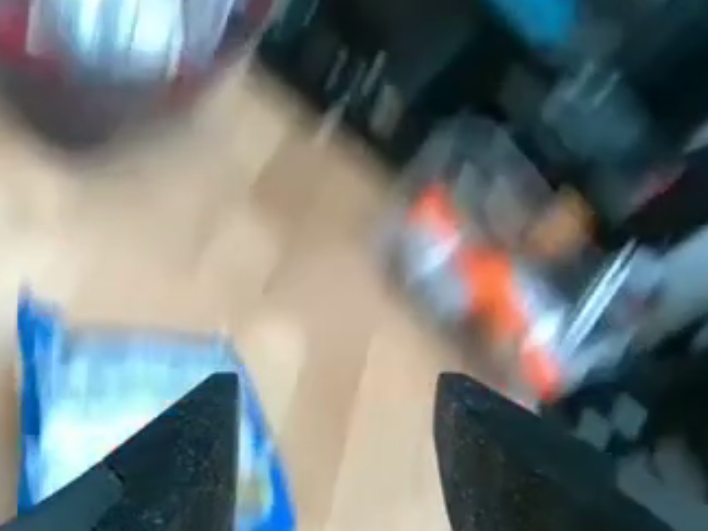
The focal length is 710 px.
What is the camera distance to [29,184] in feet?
1.332

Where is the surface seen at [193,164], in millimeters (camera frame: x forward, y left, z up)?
(538, 125, 78)

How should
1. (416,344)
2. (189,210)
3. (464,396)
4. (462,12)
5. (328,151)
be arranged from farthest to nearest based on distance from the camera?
1. (462,12)
2. (328,151)
3. (416,344)
4. (189,210)
5. (464,396)

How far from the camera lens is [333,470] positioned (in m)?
0.443

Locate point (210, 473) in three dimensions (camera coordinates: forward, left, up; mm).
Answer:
(78, 16, -24)

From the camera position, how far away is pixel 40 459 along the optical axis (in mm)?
272

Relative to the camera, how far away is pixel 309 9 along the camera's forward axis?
2.304 feet

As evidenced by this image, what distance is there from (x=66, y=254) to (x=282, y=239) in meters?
0.202

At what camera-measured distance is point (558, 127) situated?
118.4 cm

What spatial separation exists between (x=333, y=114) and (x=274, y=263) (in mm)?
258

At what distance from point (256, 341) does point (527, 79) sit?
0.877 metres

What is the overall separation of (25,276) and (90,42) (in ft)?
0.458

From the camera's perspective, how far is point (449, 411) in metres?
0.099

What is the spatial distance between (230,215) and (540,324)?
271 millimetres

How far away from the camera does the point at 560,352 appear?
601 millimetres

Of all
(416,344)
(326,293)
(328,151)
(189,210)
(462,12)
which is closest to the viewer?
(189,210)

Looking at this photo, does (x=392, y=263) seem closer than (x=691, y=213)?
Yes

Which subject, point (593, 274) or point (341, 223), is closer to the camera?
point (341, 223)

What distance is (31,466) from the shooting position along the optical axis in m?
0.269

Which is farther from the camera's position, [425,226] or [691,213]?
[691,213]

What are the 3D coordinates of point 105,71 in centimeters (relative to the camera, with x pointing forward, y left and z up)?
(39.8, 14.4, 11.3)

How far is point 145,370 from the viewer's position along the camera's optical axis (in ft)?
1.146

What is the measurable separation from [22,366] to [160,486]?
0.262 metres
